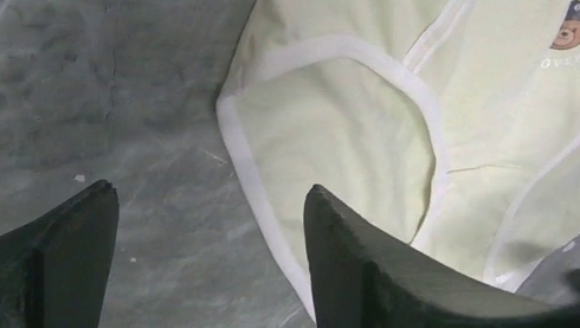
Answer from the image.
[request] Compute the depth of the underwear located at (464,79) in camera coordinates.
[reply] Its depth is about 8.7 inches.
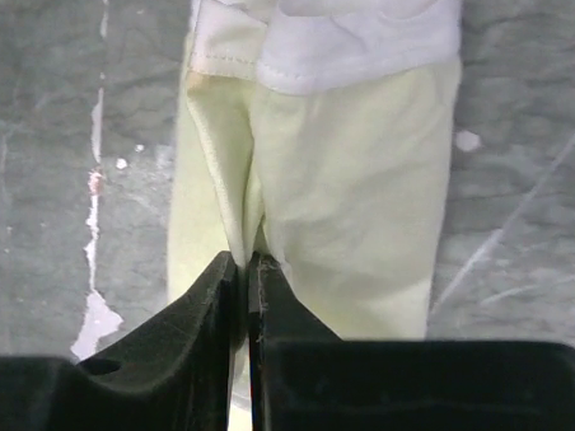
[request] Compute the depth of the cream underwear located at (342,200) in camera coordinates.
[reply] Its depth is about 5.8 inches.
